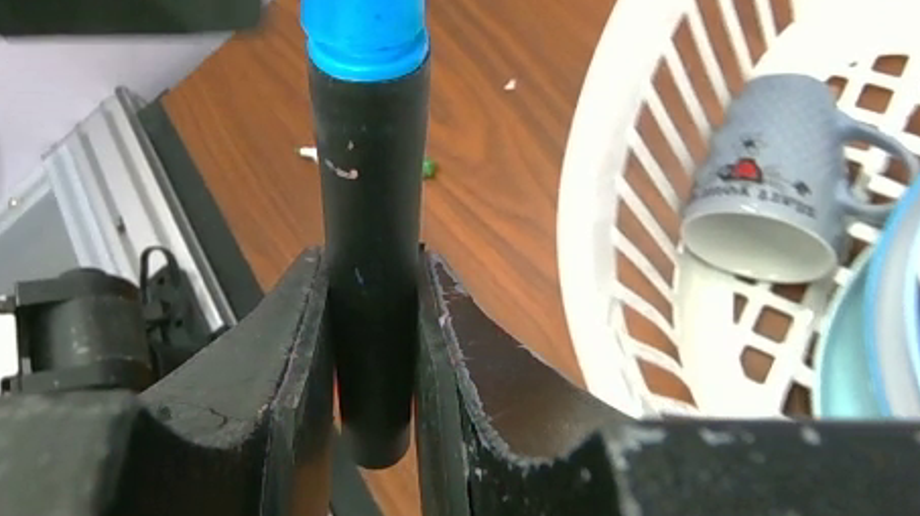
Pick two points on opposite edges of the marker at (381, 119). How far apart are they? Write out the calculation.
Real size ≈ 1.5 cm
Edge pixels: (313, 118), (425, 120)
Size in pixels = √((425 − 313)² + (120 − 118)²) = 112 px
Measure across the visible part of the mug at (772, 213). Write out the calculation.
Real size ≈ 9.2 cm
Edge pixels: (732, 273), (841, 112)
Size in pixels = √((841 − 732)² + (273 − 112)²) = 194 px
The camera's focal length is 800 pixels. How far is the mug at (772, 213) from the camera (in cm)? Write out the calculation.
Depth = focal length × real size ÷ size in pixels = 800 × 9.2 ÷ 194 = 37.9 cm
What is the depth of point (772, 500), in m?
0.031
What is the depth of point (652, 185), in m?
0.391
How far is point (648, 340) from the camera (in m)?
0.357
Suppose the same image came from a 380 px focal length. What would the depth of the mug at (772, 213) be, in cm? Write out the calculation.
Depth = focal length × real size ÷ size in pixels = 380 × 9.2 ÷ 194 = 18.0 cm
